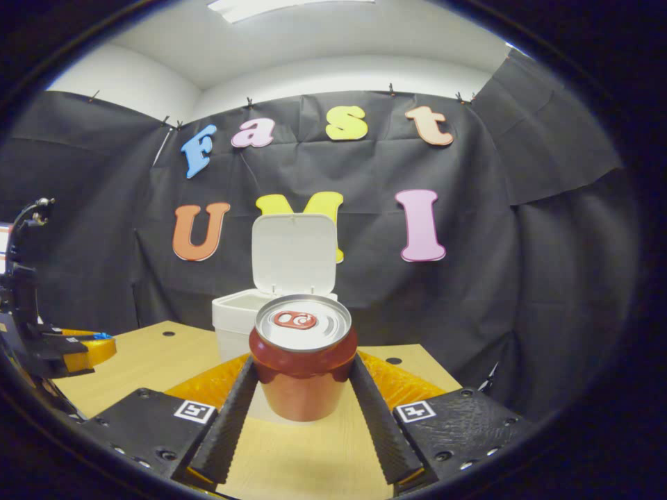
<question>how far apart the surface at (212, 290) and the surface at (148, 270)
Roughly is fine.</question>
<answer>43 centimeters.</answer>
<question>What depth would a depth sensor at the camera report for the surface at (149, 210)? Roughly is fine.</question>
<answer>87 centimeters.</answer>
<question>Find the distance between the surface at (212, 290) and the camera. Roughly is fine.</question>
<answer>84 centimeters.</answer>
